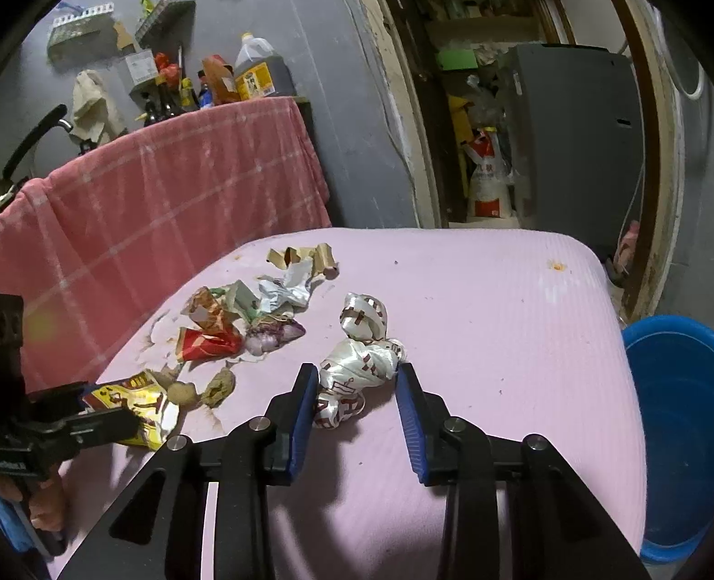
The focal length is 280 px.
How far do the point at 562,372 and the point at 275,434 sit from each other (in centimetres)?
12.6

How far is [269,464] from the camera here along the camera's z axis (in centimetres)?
6.4

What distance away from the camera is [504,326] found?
13.9 cm

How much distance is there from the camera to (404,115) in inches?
21.68

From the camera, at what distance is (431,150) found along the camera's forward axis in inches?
25.47

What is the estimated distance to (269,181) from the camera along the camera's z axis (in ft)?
1.64

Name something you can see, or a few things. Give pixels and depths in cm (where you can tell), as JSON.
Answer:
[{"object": "yellow wrapper", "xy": [132, 401], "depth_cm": 12.6}, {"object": "blue bucket", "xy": [675, 428]}, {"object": "pink checked cloth", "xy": [151, 187], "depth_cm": 29.2}, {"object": "grey cabinet", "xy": [579, 132]}]

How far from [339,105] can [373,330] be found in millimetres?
656

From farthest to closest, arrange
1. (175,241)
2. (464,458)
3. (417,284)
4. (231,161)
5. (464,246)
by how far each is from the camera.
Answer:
1. (231,161)
2. (175,241)
3. (464,246)
4. (417,284)
5. (464,458)

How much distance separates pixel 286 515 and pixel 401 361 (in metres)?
0.08

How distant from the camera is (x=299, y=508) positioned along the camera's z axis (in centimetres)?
8.3

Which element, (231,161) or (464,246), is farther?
(231,161)

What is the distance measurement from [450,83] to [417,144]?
1057 mm

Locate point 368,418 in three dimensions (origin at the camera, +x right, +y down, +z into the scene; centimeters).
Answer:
(0.5, 5.8, 11.6)

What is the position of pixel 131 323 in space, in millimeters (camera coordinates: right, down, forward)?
(-305, 43, 287)

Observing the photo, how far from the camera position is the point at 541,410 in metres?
0.09

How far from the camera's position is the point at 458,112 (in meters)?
1.19

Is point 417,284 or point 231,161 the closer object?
point 417,284
